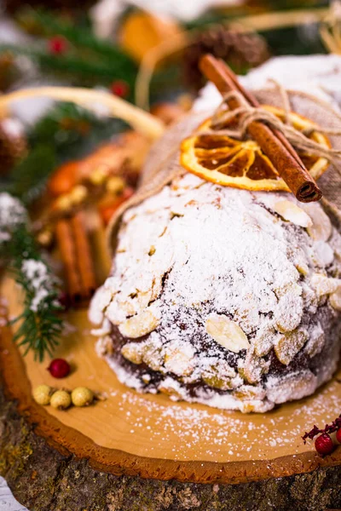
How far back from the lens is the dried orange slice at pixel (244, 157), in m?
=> approx. 0.360 meters
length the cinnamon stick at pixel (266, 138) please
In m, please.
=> approx. 0.078 meters
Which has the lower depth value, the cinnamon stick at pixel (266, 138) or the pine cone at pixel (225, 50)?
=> the cinnamon stick
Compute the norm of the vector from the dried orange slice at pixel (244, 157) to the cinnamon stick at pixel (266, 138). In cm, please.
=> approx. 1.3 centimeters
